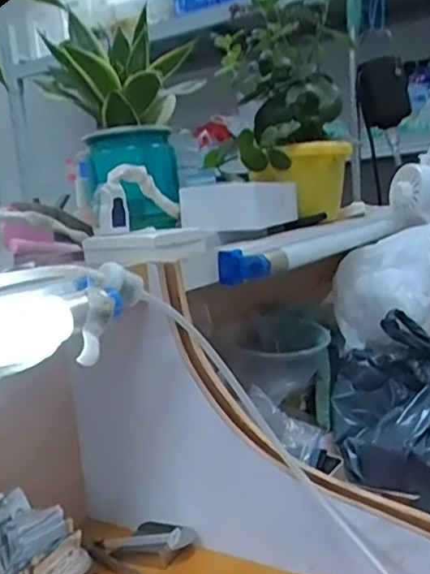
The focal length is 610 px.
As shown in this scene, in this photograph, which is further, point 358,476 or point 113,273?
point 358,476

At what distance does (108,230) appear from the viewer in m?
0.570

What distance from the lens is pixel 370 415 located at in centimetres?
68.6

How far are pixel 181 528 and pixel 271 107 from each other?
1.782 feet

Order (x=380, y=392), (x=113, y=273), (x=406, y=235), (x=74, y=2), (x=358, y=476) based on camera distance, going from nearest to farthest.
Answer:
(x=113, y=273), (x=358, y=476), (x=380, y=392), (x=406, y=235), (x=74, y=2)

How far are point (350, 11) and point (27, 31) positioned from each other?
185.8cm

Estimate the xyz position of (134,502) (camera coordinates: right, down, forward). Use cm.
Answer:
(-7.8, 20.7, 57.9)

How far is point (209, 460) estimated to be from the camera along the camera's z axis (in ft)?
1.708

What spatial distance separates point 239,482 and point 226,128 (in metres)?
1.966

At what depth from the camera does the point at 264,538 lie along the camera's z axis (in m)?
0.507

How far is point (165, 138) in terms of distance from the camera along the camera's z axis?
0.712m

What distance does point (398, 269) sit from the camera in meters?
0.771

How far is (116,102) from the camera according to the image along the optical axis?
655 mm

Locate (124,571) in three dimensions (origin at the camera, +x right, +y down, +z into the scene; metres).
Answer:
(-0.076, 0.241, 0.508)

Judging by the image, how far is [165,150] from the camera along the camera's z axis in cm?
71.5

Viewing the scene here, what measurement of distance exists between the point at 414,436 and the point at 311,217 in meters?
0.330

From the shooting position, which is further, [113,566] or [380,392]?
[380,392]

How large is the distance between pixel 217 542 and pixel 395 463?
19.1cm

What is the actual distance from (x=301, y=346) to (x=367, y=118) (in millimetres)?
527

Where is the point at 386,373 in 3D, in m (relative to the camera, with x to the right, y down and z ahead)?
(0.204, 0.103, 0.722)

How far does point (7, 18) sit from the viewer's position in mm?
2499

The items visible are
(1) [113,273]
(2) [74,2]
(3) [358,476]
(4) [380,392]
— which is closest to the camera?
(1) [113,273]

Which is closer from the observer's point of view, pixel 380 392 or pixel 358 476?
pixel 358 476
